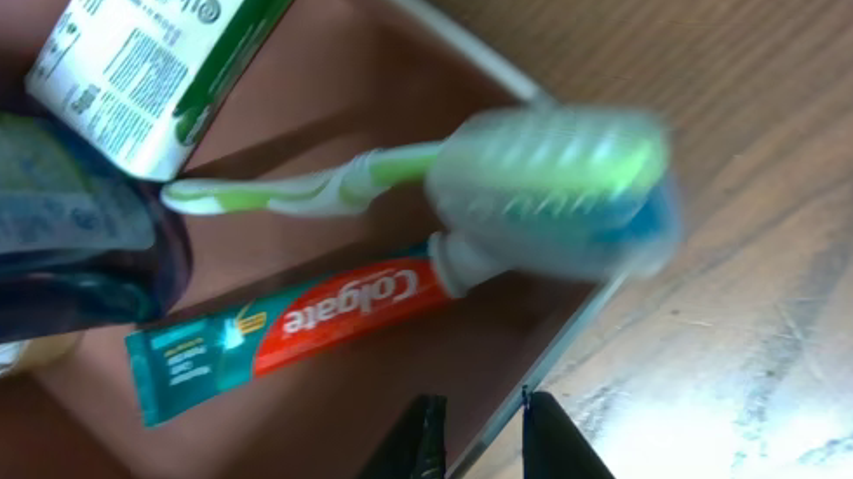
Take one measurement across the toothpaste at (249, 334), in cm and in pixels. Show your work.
Real span ≈ 10.8 cm
Endpoints: (137, 382), (431, 258)
Apparent span = √((431 − 137)² + (382 − 258)²) = 319 px
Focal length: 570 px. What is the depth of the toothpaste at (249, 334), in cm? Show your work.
Distance = focal length × real span ÷ apparent span = 570 × 10.8 ÷ 319 = 19.3 cm
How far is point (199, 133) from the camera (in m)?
0.188
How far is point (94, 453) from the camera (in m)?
0.209
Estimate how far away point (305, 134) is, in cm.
19.5
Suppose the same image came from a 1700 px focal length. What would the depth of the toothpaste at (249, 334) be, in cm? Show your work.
Distance = focal length × real span ÷ apparent span = 1700 × 10.8 ÷ 319 = 57.6 cm
